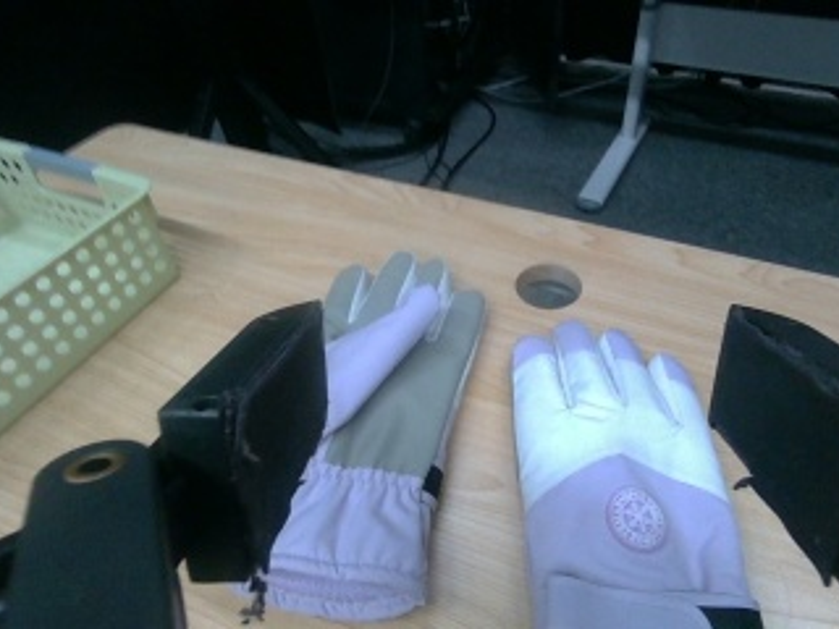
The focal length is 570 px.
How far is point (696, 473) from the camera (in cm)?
28.6
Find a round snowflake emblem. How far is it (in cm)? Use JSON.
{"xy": [635, 517], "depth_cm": 26.5}
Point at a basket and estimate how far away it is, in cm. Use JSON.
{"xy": [64, 250], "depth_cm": 36.1}
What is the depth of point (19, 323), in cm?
34.7
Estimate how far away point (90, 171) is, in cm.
42.6
